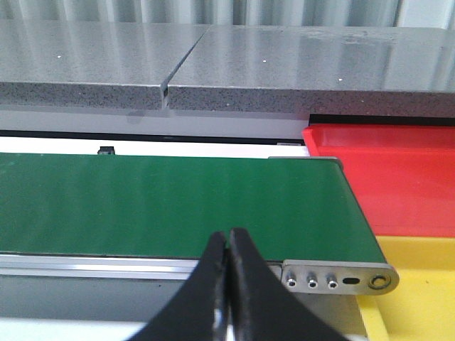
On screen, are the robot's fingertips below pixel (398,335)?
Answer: No.
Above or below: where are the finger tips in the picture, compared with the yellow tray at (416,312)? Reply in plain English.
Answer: In the picture, the finger tips are above the yellow tray at (416,312).
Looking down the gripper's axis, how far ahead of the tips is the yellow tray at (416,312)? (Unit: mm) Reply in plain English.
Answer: About 132 mm along the axis.
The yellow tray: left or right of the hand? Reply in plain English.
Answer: My answer: right.
